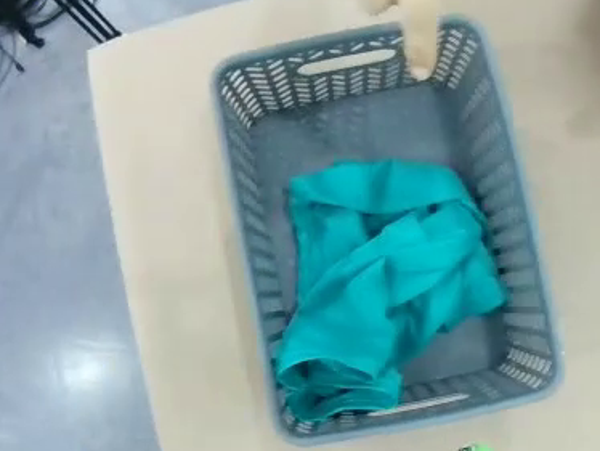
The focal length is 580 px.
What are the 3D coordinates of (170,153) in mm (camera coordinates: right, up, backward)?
(-128, 73, -568)

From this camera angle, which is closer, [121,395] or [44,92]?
[121,395]

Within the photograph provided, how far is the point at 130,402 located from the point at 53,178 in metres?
0.645

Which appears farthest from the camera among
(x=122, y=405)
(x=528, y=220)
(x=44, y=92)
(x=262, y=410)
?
(x=44, y=92)

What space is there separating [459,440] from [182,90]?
1.450 ft

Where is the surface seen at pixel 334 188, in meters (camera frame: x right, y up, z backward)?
(0.030, 0.032, -0.499)

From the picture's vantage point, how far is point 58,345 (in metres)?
1.445

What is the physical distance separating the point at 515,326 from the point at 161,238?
0.344 metres

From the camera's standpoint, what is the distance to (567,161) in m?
0.538

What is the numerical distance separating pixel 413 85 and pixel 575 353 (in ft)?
1.003

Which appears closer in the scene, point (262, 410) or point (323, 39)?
point (323, 39)

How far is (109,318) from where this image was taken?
4.735ft

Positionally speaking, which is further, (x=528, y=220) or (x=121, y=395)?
(x=121, y=395)

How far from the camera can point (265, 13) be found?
0.580 m

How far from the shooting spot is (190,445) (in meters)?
0.530

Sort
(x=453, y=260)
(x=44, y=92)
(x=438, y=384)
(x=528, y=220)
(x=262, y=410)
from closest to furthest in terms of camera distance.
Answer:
(x=528, y=220), (x=453, y=260), (x=438, y=384), (x=262, y=410), (x=44, y=92)

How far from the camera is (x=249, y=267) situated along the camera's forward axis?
1.382ft

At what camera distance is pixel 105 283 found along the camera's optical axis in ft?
4.776

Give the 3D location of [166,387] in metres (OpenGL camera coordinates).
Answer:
(-0.130, -0.156, -0.538)

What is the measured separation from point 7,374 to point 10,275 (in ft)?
0.925

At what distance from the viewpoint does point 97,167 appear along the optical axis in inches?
58.89

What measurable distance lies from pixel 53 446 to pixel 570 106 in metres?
1.479

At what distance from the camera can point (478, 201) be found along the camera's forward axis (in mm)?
523
